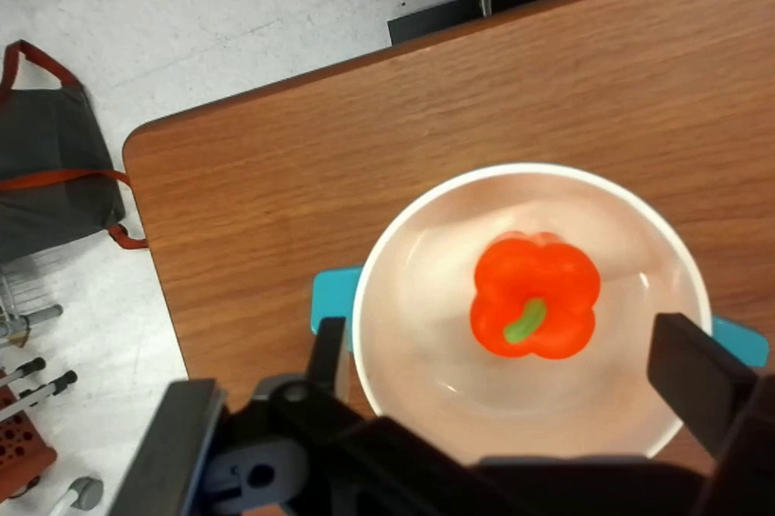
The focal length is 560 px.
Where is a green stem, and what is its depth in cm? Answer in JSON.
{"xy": [525, 322], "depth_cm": 19.4}
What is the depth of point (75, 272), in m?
1.19
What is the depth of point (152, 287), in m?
1.16
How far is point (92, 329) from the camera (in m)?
1.21
